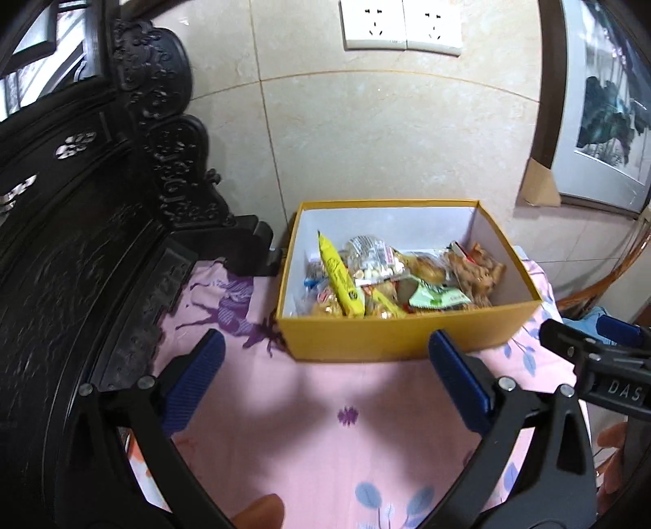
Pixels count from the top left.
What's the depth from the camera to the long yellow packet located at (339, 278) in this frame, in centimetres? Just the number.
32.2
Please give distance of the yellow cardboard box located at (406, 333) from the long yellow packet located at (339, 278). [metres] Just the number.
0.113
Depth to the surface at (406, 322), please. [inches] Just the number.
9.3
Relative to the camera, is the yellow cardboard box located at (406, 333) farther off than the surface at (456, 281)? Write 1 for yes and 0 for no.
0
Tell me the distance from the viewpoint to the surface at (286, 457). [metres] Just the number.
0.231
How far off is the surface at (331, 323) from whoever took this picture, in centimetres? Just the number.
24.3
